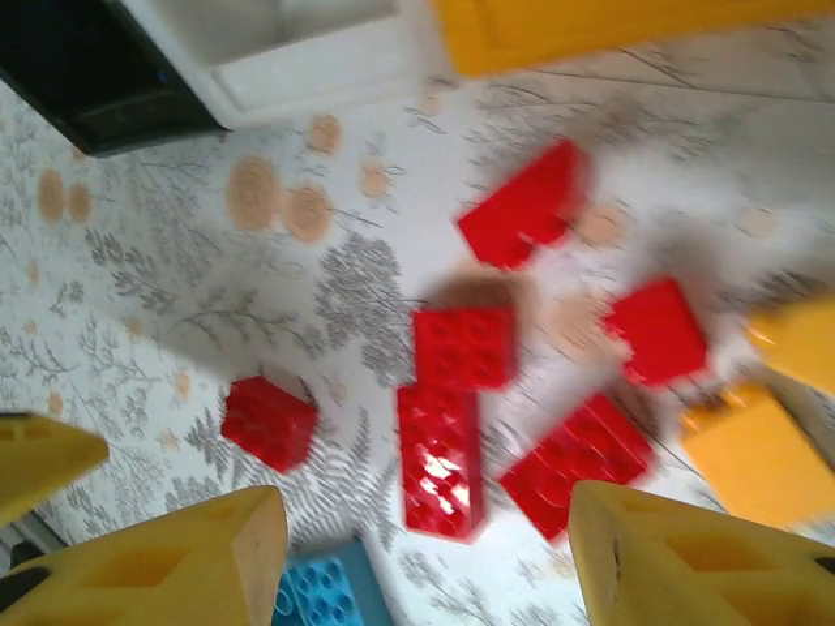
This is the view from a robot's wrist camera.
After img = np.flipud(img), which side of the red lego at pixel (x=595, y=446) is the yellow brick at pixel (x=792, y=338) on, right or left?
Right.
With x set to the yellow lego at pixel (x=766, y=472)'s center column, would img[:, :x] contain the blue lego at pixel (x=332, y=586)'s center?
Yes.
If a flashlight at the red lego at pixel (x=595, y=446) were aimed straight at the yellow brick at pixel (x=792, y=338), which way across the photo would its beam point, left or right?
Right.
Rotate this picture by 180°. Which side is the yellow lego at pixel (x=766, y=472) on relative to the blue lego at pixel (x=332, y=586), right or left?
Left.
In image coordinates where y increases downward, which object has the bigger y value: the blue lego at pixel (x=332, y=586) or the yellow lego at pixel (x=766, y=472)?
The blue lego.
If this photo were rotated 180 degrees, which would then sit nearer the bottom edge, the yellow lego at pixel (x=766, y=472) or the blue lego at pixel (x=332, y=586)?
The yellow lego.
